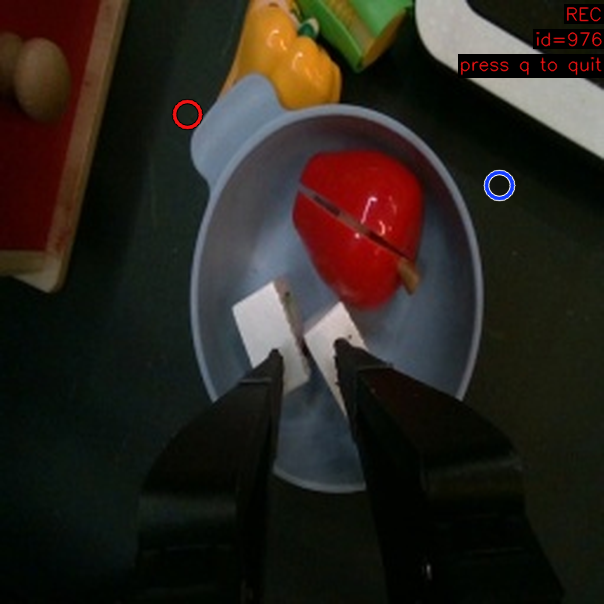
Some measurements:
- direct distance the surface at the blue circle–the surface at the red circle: 6.9 inches
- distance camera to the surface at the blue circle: 7.9 inches
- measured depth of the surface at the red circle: 8.1 inches
